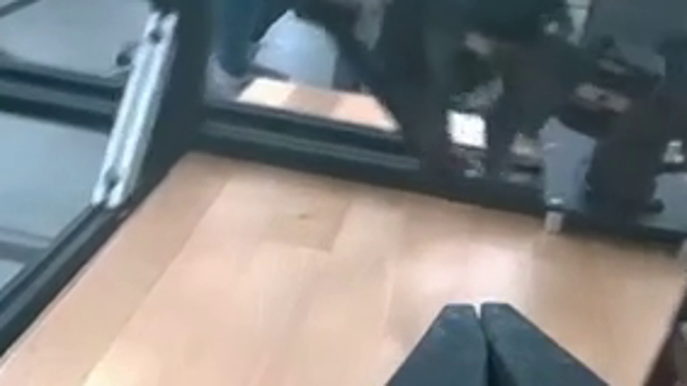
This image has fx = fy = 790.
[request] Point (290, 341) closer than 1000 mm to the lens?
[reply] yes
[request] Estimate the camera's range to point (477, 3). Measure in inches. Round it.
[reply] 15 in
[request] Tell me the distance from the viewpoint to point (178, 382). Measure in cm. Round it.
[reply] 41 cm
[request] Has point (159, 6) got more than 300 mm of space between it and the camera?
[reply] yes
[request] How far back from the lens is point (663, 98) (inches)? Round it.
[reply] 22 in
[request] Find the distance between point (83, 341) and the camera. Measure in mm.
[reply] 428 mm
